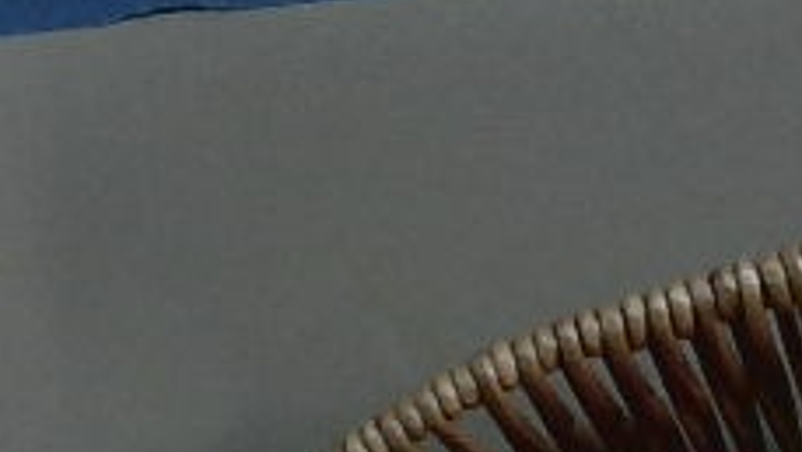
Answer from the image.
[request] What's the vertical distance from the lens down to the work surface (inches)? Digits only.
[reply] 11.1
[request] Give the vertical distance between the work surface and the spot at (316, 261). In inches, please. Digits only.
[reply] 0.0
